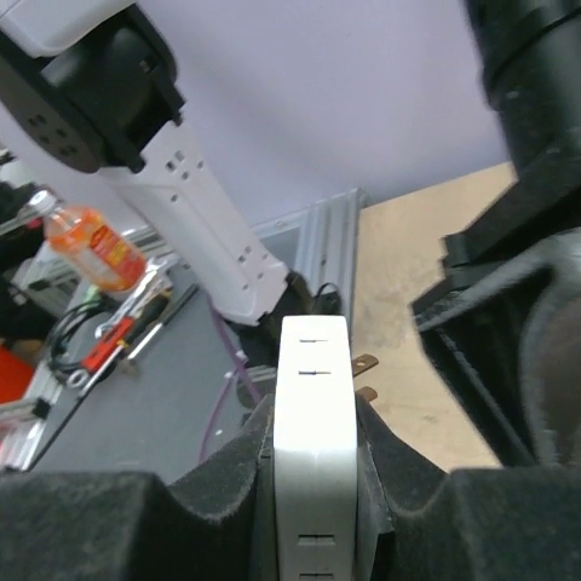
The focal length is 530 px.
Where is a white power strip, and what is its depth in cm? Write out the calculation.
Position in the image: (316, 414)
Endpoints: (274, 448), (356, 448)
Span in the image = 356 - 274 = 82 px
True span ≈ 1.5 cm
Distance from the camera = focal length * true span / span in the image = 530 * 1.5 / 82 = 9.7 cm
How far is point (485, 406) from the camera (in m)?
0.154
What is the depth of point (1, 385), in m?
2.205
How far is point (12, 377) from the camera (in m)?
2.242
